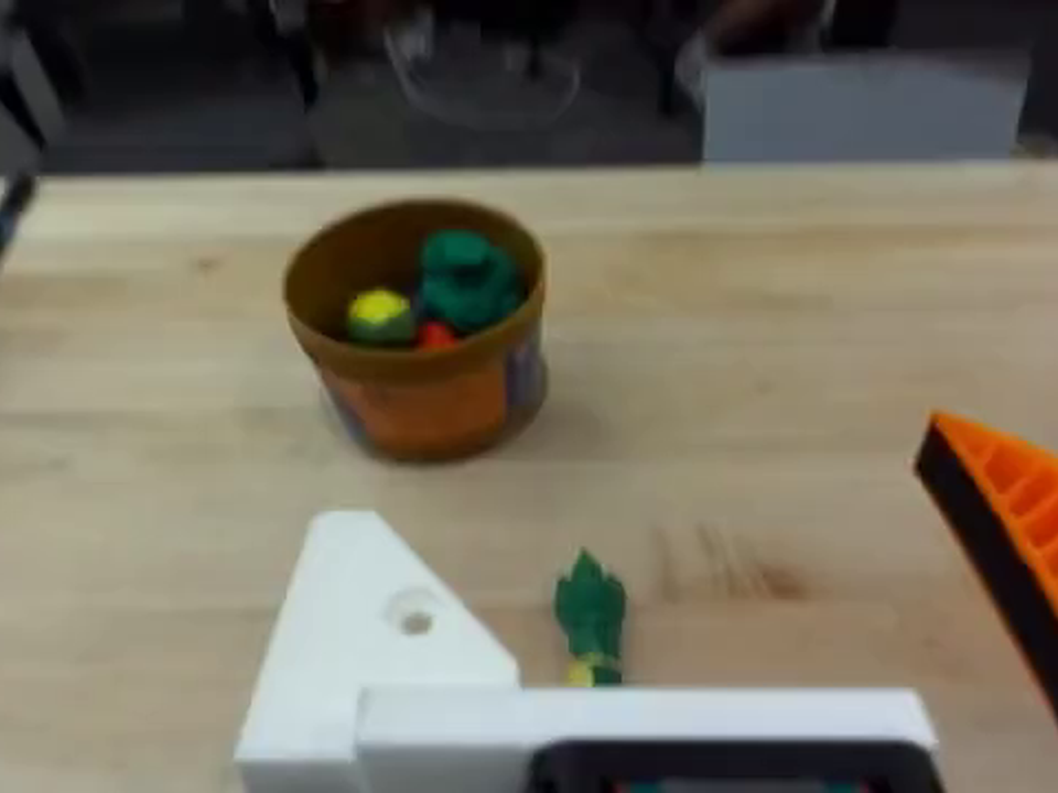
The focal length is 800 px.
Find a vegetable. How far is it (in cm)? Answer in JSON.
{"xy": [594, 613], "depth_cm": 37.9}
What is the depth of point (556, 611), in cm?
39.1
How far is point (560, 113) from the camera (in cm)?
259.9
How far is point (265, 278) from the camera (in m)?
0.582
